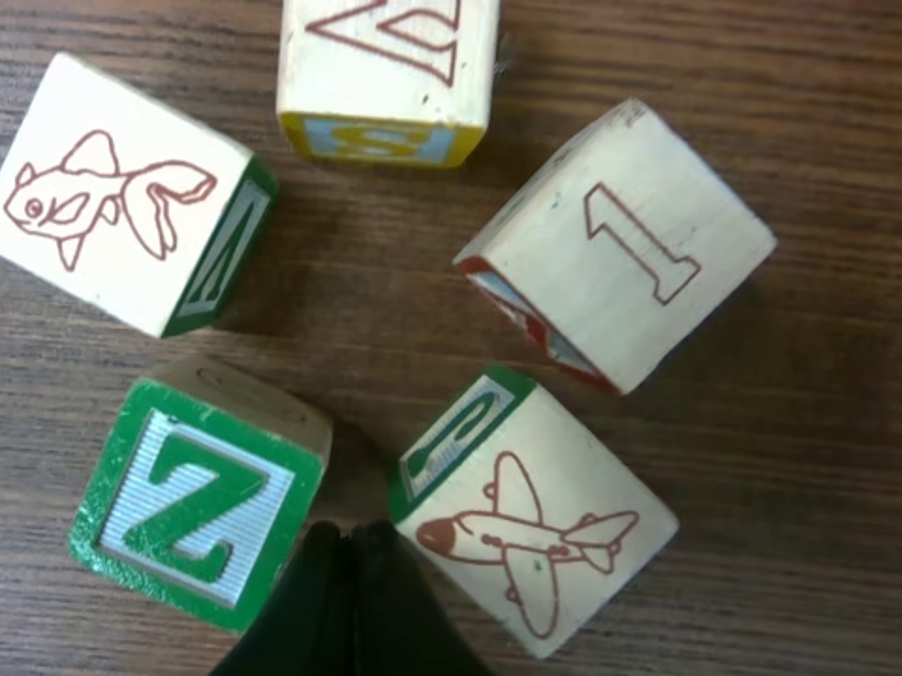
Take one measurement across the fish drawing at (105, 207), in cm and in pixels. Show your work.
Real size: about 2.3 cm
Edges: (17, 176), (175, 233)
Size in the image = sqrt((175 - 17)^2 + (233 - 176)^2) = 168 px
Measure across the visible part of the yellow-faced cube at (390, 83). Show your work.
Real size: about 2.9 cm
Edges: (279, 83), (491, 83)
Size in the image = 491 - 279 = 212 px
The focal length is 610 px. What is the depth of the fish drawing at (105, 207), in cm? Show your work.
Distance from the camera = focal length * real size / size in the image = 610 * 2.3 / 168 = 8.4 cm
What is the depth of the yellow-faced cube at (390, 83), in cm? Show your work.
Distance from the camera = focal length * real size / size in the image = 610 * 2.9 / 212 = 8.3 cm
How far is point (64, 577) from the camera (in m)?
0.121
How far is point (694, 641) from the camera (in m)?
0.122
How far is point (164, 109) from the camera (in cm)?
8.3
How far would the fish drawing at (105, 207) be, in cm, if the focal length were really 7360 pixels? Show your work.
Distance from the camera = focal length * real size / size in the image = 7360 * 2.3 / 168 = 100.8 cm
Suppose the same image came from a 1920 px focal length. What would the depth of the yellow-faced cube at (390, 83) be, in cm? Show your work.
Distance from the camera = focal length * real size / size in the image = 1920 * 2.9 / 212 = 26.3 cm
